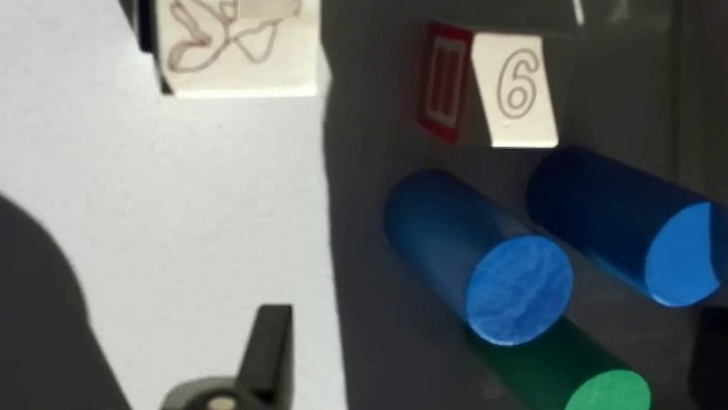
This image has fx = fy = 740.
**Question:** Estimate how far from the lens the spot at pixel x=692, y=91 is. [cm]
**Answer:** 24 centimetres

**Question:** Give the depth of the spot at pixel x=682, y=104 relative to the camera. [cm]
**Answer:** 24 centimetres

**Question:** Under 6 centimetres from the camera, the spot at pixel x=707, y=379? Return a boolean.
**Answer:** false

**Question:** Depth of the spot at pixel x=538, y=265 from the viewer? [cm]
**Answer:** 18 centimetres

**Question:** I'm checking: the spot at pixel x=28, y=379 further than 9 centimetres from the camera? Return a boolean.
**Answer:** true

